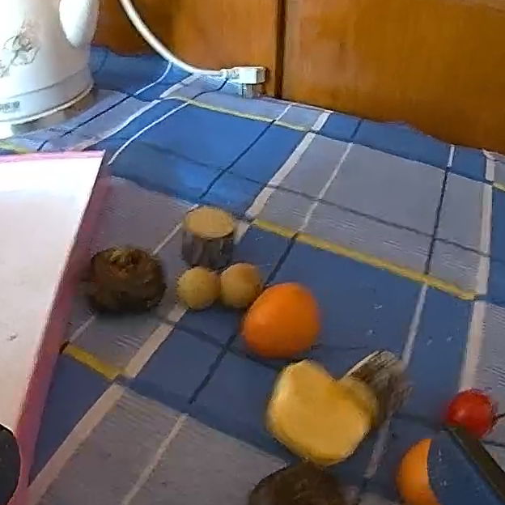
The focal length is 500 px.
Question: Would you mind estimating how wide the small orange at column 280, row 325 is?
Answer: around 39 millimetres

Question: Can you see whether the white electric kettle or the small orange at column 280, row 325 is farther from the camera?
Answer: the white electric kettle

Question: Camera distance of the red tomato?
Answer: around 217 millimetres

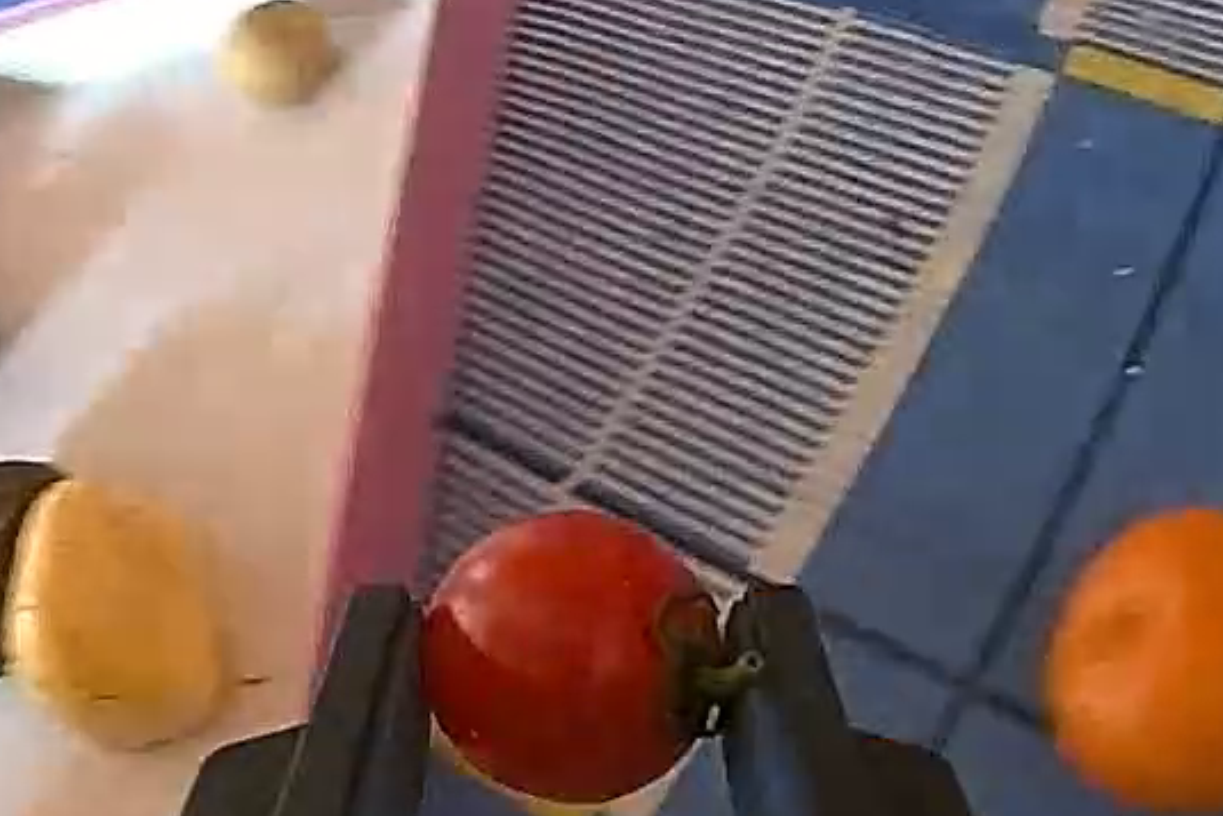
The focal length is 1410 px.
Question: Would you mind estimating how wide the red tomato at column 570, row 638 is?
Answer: around 23 millimetres

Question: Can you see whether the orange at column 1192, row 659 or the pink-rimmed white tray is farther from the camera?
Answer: the pink-rimmed white tray

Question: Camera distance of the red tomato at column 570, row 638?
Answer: around 104 millimetres

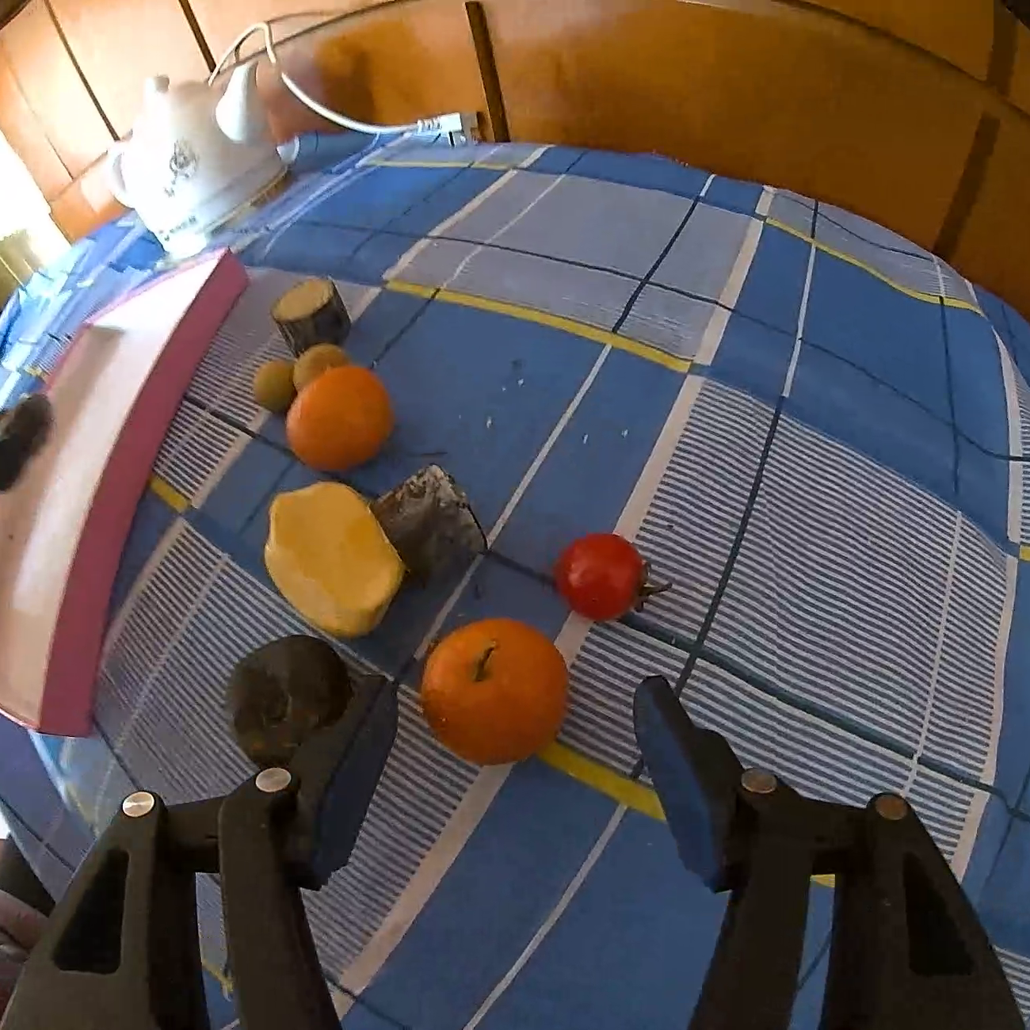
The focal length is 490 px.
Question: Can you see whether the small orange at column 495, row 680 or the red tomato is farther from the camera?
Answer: the red tomato

